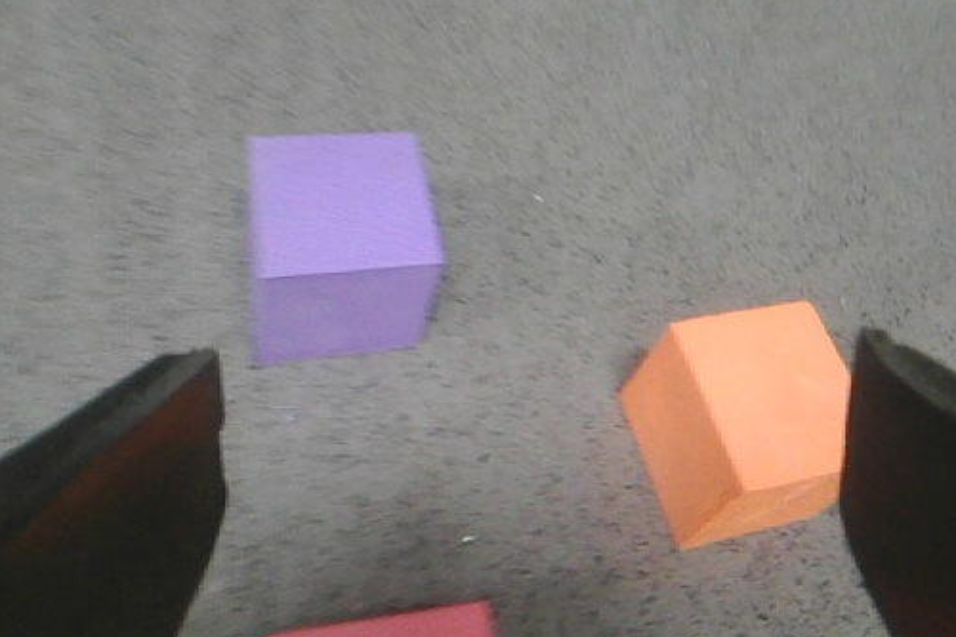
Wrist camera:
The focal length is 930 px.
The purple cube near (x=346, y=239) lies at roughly 0.320 m from the camera.
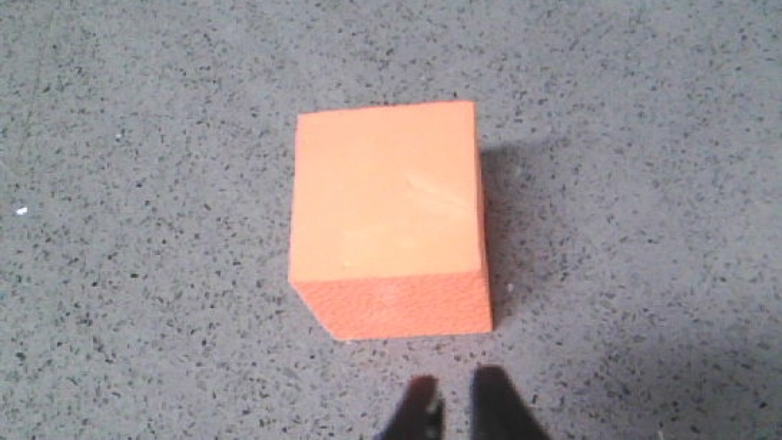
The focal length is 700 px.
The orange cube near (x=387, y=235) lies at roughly 0.216 m from the camera.
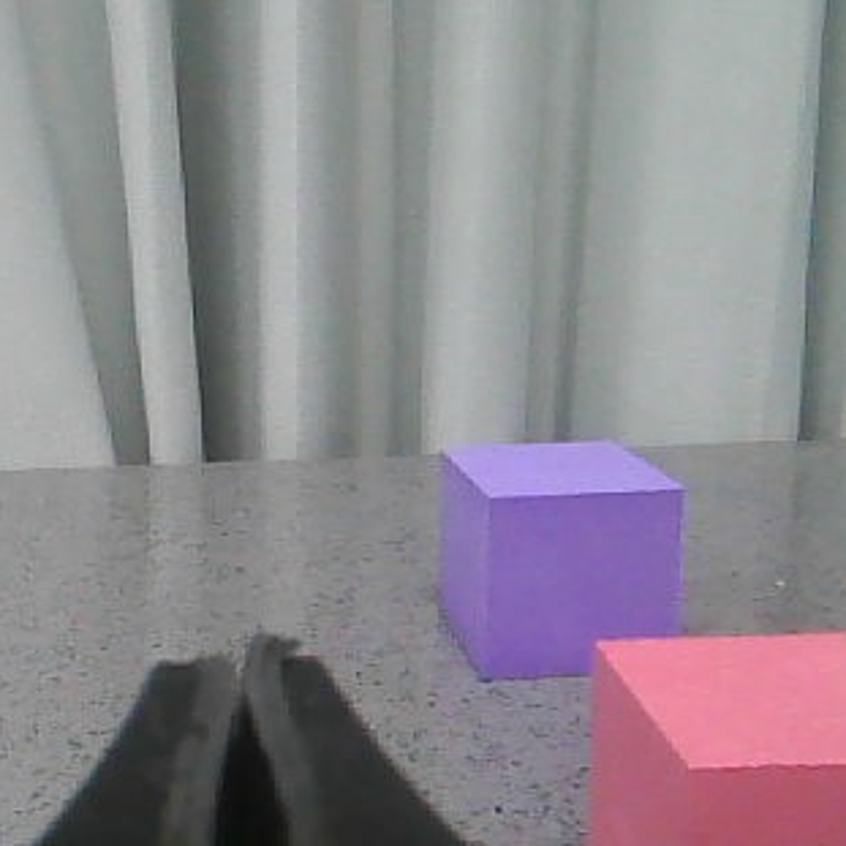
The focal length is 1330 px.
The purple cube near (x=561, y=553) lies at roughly 0.407 m from the camera.
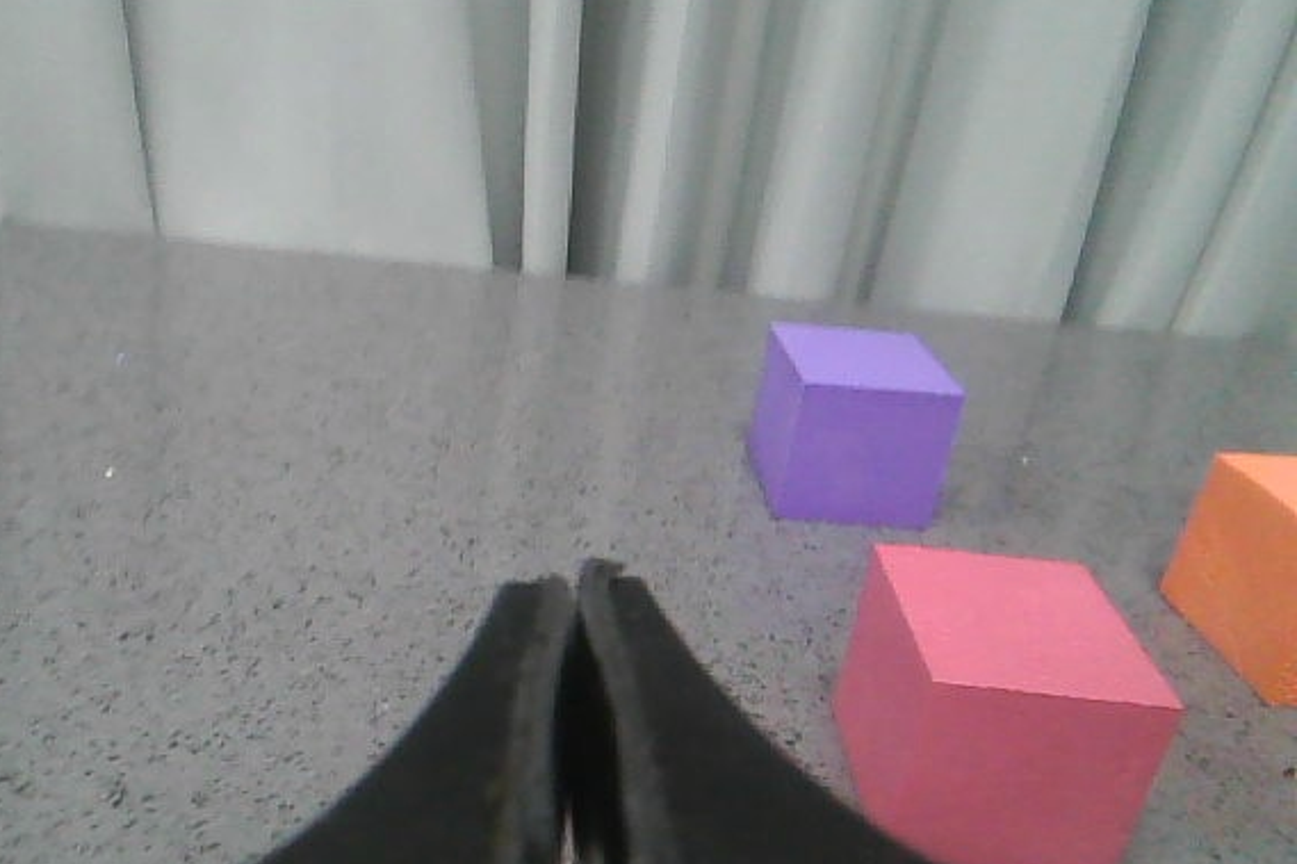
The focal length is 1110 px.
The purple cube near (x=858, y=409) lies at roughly 0.414 m from the camera.
